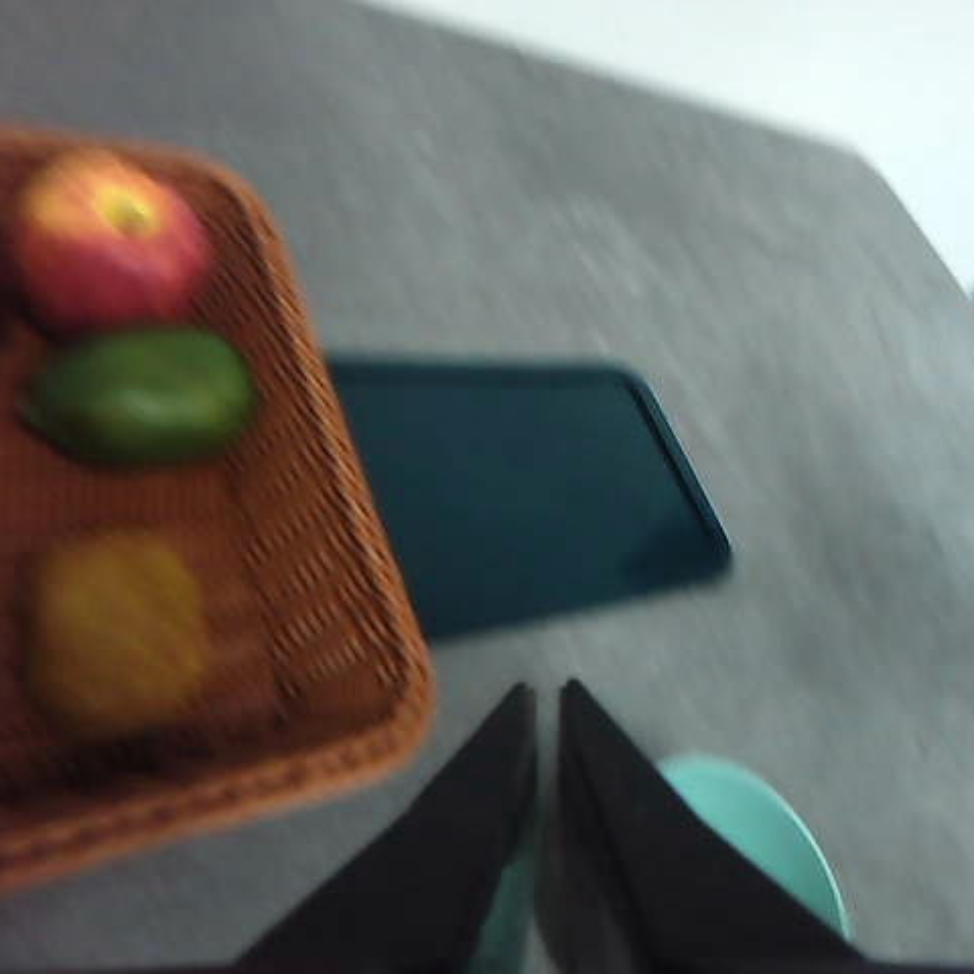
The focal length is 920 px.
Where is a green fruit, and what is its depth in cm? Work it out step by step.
Location: (153, 394)
Edge pixels: (128, 331), (144, 464)
Span in the image = sqrt((144 - 128)**2 + (464 - 331)**2) = 134 px
True span ~ 5.0 cm
Distance = focal length * true span / span in the image = 920 * 5.0 / 134 = 34.3 cm
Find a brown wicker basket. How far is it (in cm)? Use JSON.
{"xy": [319, 690], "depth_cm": 34.4}
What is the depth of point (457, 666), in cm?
41.8
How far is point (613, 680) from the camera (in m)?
0.464
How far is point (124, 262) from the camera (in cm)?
34.8
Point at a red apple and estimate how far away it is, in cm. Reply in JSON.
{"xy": [112, 248], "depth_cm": 34.7}
